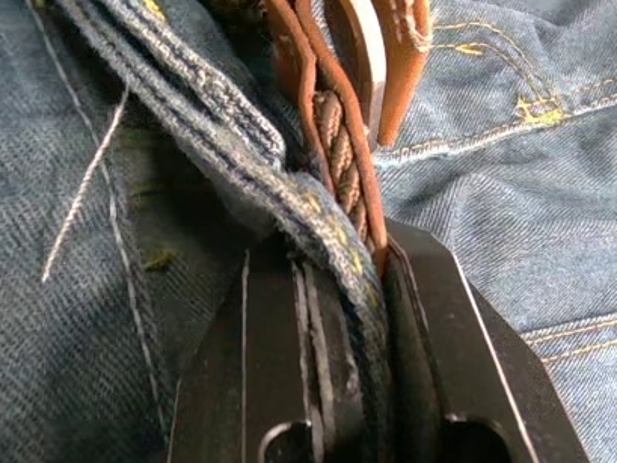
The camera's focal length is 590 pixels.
the spot at pixel (575, 331) depth (from camera)	0.114 m
the spot at pixel (394, 420) depth (from camera)	0.067 m
the spot at pixel (27, 308) distance to camera	0.080 m
the spot at pixel (575, 331) to the spot at pixel (156, 0) dist	0.094 m
the spot at pixel (418, 317) range from camera	0.066 m
farther from viewpoint the spot at pixel (35, 296) vs the spot at pixel (583, 82)	The spot at pixel (583, 82)
real distance the spot at pixel (27, 308) to the spot at pixel (583, 82)	0.137 m
